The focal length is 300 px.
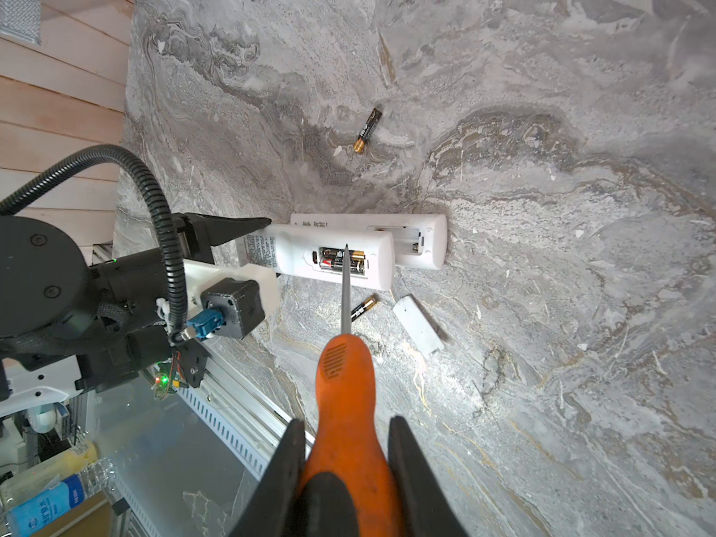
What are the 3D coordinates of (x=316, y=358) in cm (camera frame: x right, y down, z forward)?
(-5.5, 10.7, 38.1)

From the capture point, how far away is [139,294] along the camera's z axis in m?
0.222

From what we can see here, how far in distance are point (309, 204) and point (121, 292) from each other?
0.683 ft

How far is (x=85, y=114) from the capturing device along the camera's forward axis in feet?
1.791

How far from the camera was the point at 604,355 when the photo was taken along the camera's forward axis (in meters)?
0.250

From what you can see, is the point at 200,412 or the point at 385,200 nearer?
the point at 385,200

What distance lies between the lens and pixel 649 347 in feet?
0.780

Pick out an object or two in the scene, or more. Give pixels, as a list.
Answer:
- screwdriver (346,395)

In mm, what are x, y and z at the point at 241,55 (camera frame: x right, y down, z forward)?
(-156, -266, 389)

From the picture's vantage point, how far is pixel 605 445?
256mm

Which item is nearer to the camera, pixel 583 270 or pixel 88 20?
pixel 583 270

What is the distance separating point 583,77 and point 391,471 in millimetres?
294

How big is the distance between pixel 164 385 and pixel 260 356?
0.239 meters

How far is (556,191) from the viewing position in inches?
9.92

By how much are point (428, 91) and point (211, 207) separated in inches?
13.25

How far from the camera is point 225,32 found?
1.306ft

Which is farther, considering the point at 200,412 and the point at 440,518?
the point at 200,412

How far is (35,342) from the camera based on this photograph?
0.156m
